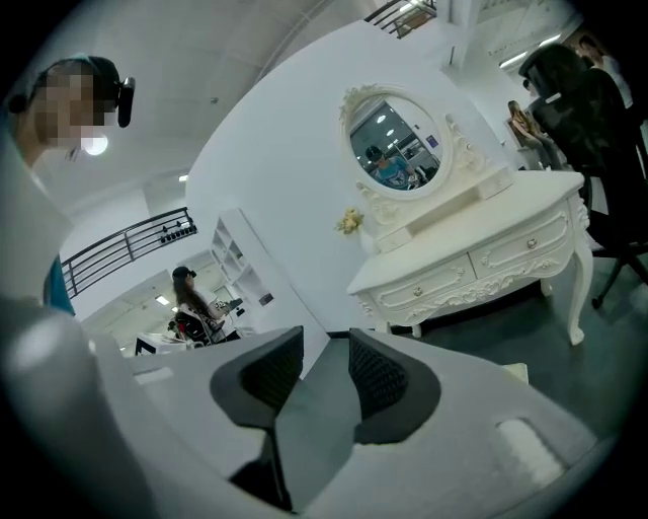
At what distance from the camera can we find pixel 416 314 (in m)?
0.52

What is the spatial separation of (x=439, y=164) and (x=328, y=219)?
741 mm

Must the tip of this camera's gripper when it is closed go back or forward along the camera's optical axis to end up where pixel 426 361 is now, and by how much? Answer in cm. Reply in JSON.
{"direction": "back", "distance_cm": 4.8}

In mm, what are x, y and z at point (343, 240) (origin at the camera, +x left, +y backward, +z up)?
(-135, -1067, 106)

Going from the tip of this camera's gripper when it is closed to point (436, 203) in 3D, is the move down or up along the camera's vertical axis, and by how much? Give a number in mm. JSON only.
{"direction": "up", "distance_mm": 299}

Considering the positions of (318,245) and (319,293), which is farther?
(319,293)

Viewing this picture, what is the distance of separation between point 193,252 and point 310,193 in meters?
3.06

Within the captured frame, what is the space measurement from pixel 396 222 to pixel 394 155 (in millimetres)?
363

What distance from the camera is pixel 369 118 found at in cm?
65.1

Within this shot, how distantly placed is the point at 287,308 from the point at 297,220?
91.9 cm

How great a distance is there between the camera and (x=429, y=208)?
62.4cm

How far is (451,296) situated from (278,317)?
144.6 cm

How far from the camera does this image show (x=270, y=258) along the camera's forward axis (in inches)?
63.94

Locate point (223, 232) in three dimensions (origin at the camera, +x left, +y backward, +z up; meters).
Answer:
(1.192, -1.614, 0.274)

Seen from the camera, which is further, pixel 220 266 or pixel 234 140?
pixel 220 266

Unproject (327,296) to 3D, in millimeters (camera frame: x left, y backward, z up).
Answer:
(-29, -1416, -382)

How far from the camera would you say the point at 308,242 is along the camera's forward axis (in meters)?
1.25

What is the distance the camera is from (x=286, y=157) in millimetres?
1007

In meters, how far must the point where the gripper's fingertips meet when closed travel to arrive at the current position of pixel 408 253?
0.60

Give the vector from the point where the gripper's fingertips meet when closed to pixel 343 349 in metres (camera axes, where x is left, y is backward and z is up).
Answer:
(-0.209, -1.355, -0.924)

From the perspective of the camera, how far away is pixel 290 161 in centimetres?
100.5

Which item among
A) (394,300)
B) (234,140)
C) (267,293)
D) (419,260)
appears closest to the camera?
(419,260)

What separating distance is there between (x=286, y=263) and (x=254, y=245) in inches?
15.88

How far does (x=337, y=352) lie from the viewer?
148.0 cm

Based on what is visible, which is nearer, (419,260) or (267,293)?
(419,260)

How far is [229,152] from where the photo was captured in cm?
130.2

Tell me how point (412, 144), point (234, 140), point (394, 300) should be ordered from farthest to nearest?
point (234, 140) > point (412, 144) > point (394, 300)
